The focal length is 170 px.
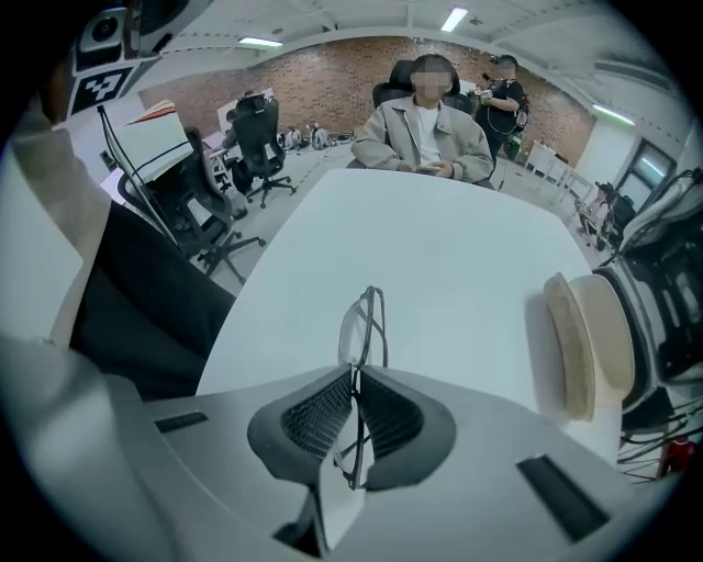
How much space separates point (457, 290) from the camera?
0.526 ft

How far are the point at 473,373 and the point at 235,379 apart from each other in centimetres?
22.2

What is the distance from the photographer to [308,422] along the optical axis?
0.209 ft

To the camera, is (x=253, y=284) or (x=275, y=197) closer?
(x=253, y=284)

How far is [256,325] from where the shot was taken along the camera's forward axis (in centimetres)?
15.7

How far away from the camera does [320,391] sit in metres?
0.07

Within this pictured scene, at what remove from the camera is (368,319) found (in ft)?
0.50

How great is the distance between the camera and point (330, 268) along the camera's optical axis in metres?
0.19

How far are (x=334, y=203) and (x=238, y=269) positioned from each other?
1323mm

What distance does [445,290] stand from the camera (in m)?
0.16

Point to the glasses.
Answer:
(361, 322)

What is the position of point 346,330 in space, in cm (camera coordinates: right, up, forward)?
(-0.6, -4.5, 14.9)

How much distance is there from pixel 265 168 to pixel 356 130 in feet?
8.89

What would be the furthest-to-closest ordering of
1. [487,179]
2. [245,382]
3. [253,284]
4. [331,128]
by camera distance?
[331,128] > [487,179] > [253,284] > [245,382]

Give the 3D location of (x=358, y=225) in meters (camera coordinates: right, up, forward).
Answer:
(0.007, 0.078, 0.223)

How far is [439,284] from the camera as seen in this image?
0.544 feet

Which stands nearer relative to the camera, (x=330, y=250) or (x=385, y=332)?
(x=385, y=332)

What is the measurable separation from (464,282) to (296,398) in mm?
188
